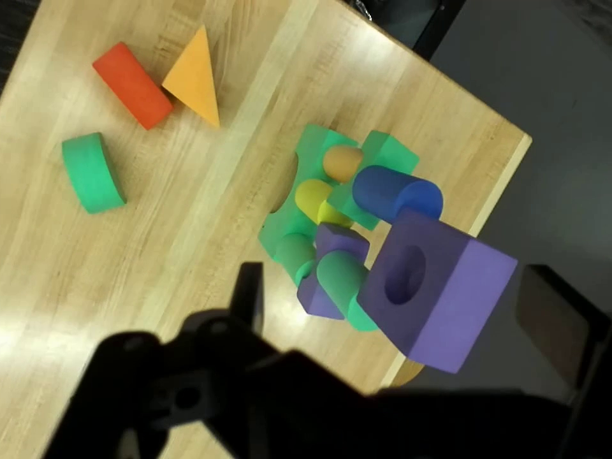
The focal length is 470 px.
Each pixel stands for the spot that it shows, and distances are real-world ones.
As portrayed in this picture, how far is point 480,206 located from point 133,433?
0.67 m

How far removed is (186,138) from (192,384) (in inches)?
17.30

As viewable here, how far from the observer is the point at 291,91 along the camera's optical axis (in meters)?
0.54

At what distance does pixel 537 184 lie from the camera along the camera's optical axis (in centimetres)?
178.4

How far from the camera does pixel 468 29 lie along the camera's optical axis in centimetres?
147.2

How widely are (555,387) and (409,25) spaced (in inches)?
73.21

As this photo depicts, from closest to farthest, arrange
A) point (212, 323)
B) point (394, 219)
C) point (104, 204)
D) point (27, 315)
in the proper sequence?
point (212, 323) < point (394, 219) < point (104, 204) < point (27, 315)

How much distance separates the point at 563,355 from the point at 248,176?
0.45m

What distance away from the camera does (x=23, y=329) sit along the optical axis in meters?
0.52

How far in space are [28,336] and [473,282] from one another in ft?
1.60

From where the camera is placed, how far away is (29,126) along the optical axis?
466 millimetres

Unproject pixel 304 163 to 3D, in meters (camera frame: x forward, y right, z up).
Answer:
(0.519, -0.002, 0.073)

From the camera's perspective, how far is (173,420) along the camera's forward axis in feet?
0.37

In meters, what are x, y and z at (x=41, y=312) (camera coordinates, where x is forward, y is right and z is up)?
(0.519, -0.293, -0.092)

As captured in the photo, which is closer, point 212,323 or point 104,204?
point 212,323

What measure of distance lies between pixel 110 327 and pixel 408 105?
0.45 metres

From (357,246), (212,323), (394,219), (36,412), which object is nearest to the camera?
(212,323)

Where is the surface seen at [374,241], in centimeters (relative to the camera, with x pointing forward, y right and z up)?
(63.5, 9.3, -1.6)

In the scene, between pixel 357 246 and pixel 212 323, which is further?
pixel 357 246

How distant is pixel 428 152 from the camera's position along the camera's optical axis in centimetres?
62.6

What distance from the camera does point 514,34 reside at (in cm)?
154.2

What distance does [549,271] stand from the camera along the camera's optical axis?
14.9cm

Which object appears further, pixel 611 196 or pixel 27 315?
pixel 611 196
